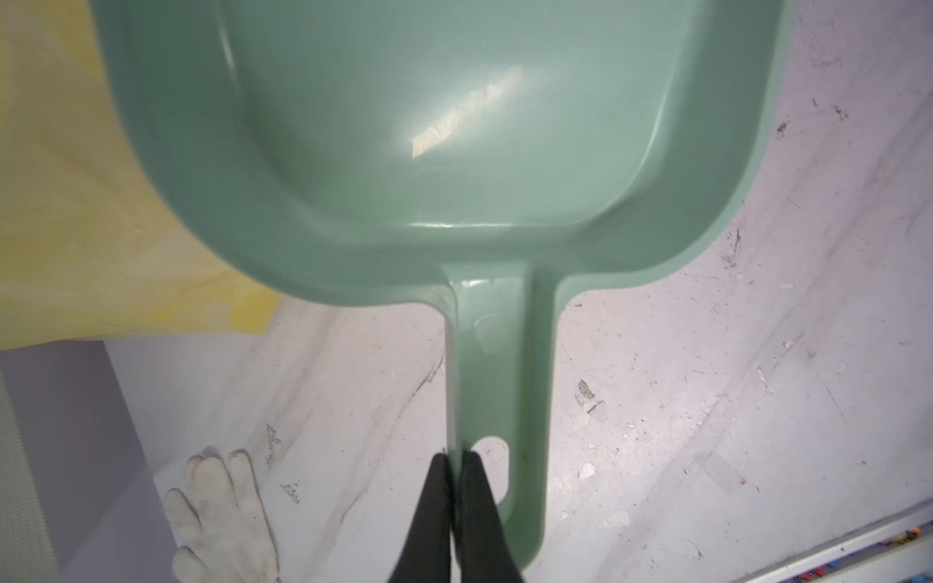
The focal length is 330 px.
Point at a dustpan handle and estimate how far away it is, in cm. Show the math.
Pixel: (520, 343)
Opposite edges: (447, 416), (549, 422)
Size in the image = √((549 − 447)² + (422 − 416)²) = 102 px
Physical size ≈ 2.7 cm
Depth = focal length × physical size ÷ size in the image = 330 × 2.7 ÷ 102 = 8.7 cm
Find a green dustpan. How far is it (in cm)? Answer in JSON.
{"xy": [481, 159], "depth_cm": 9.0}
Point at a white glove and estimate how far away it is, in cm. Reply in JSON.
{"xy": [221, 527], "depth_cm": 38.1}
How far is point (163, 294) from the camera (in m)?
0.19
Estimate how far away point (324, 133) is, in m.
0.08
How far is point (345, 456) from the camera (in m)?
0.36
